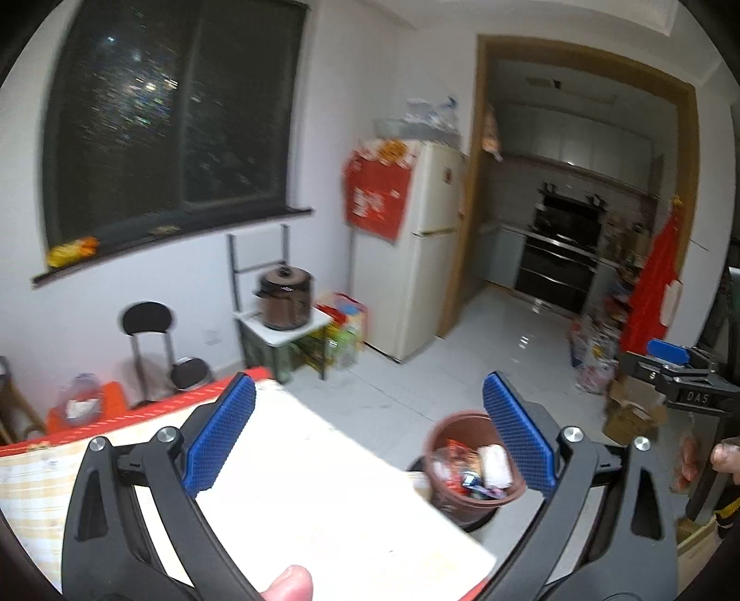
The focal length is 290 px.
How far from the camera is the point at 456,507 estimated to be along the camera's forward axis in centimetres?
42.5

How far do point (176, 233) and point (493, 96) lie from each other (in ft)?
7.03

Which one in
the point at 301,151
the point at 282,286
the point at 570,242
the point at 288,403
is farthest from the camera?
the point at 570,242

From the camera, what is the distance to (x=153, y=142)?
87.5 centimetres

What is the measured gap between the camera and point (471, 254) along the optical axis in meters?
2.07

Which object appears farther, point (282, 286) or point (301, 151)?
point (301, 151)

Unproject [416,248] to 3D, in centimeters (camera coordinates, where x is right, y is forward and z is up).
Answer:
(24.9, 151.4, 25.8)

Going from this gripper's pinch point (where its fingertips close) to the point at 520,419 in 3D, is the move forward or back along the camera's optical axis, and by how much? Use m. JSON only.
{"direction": "back", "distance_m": 0.053}

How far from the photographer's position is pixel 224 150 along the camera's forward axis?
47.56 inches

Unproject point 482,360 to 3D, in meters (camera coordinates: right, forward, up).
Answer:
(0.824, 1.957, -0.470)

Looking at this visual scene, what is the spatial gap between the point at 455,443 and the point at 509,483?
0.19 meters

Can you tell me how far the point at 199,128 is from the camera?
1036 millimetres

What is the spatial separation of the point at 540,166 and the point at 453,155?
2.20 m

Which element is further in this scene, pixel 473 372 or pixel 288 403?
pixel 473 372

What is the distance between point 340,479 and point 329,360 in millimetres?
1338

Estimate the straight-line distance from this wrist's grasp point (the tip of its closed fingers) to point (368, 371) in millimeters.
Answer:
1709

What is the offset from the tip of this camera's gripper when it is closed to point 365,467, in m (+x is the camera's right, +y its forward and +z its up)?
(-0.008, 0.280, -0.246)

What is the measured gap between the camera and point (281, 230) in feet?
4.99

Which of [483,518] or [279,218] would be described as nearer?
[483,518]

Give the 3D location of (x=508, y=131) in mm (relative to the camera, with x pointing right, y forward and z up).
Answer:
(1664, 2708, 1984)

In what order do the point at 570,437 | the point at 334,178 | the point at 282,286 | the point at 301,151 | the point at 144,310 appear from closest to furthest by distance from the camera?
the point at 570,437 < the point at 144,310 < the point at 282,286 < the point at 301,151 < the point at 334,178

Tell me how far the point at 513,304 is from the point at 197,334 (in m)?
2.96

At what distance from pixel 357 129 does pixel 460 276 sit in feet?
4.10

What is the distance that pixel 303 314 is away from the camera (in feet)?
4.38

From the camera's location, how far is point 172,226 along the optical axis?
3.552 feet

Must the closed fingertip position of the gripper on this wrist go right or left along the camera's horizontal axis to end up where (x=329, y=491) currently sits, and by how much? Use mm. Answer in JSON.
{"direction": "left", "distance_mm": 67}

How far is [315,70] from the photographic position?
1.23 metres
